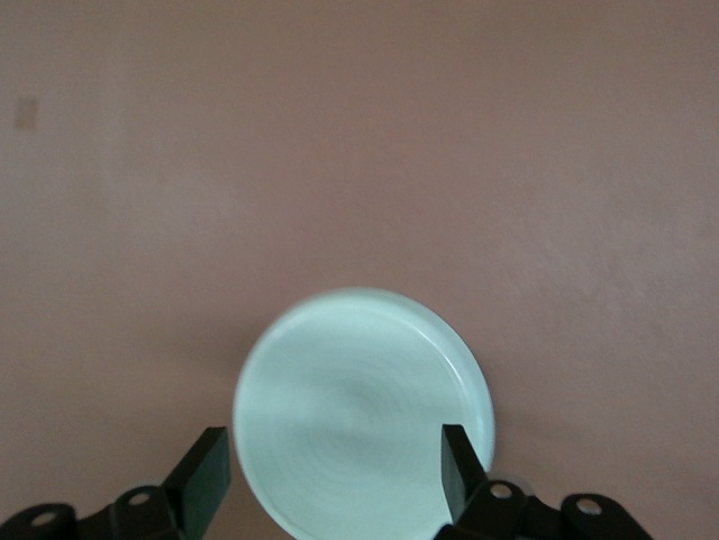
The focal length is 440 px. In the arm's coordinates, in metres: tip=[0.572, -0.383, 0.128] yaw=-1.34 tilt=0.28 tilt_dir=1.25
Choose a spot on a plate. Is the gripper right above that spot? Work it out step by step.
Plate: at (351, 385)
Where the gripper would land: (389, 382)
Gap right in the picture ≈ -0.025 m
Gap up in the picture ≈ -0.003 m
Picture right, in the arm's axes = (cos(yaw), sin(yaw)) = (cos(-1.34), sin(-1.34)) = (0.229, -0.973)
Picture up, in the arm's axes = (-sin(yaw), cos(yaw)) = (0.973, 0.229)
Move = gap right × picture right + gap up × picture up = -0.025 × (0.229, -0.973) + (-0.003) × (0.973, 0.229) = (-0.009, 0.024) m
Target = tip + move = (0.572, -0.383) + (-0.009, 0.024) = (0.563, -0.359) m
Length of the move = √((-0.009)² + 0.024²) = 0.026 m
Lined up (within 0.02 m)? 0.026 ≥ 0.02, so no
